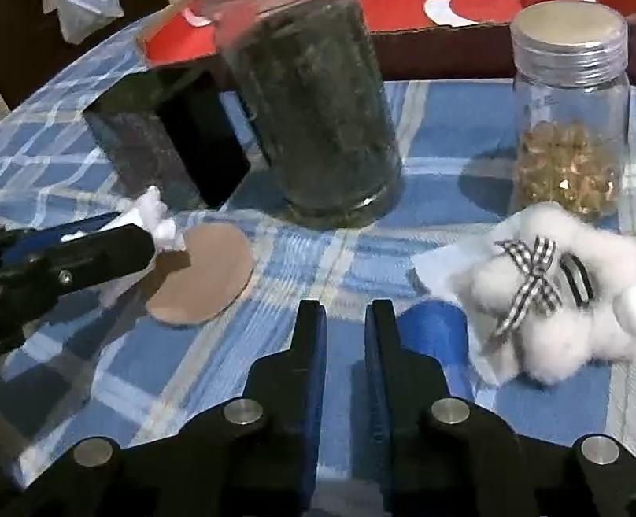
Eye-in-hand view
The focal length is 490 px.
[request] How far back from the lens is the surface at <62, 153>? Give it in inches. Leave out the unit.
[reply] 14.5
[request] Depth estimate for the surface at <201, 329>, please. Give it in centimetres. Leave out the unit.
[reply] 19.4
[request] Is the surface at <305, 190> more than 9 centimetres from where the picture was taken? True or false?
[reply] True
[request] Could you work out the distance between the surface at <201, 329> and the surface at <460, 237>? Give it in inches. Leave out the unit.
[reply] 4.3
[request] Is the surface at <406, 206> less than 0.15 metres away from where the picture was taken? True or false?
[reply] False
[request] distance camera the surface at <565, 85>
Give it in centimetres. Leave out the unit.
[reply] 12.7
